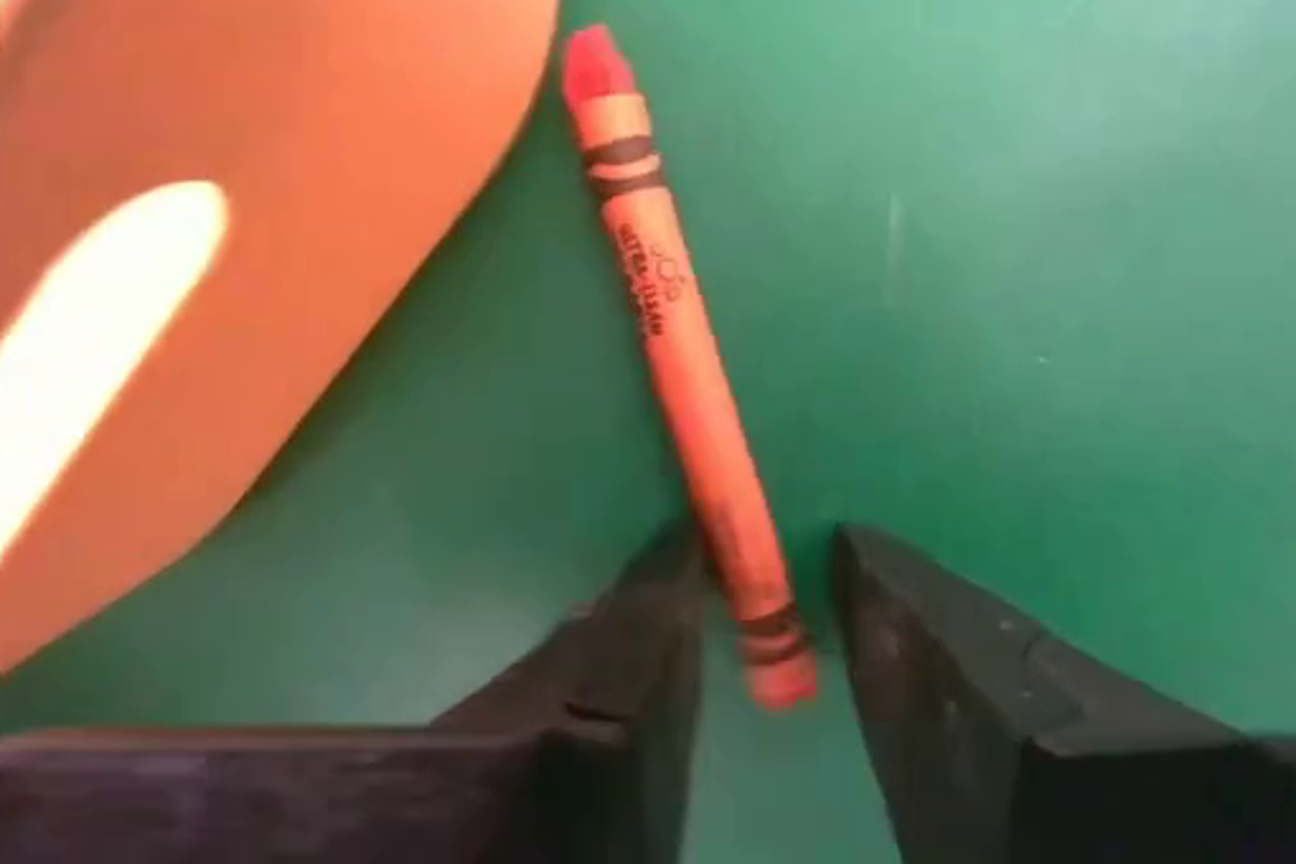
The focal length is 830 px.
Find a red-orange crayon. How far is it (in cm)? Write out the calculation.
Pixel: (600, 87)
Edges: (584, 32), (788, 703)
Apparent size = √((788 - 584)² + (703 - 32)²) = 701 px
Actual size ≈ 8.3 cm
Depth = focal length · actual size / apparent size = 830 · 8.3 / 701 = 9.8 cm
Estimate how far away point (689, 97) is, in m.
0.096
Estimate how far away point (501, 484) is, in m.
0.108
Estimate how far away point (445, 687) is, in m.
0.114
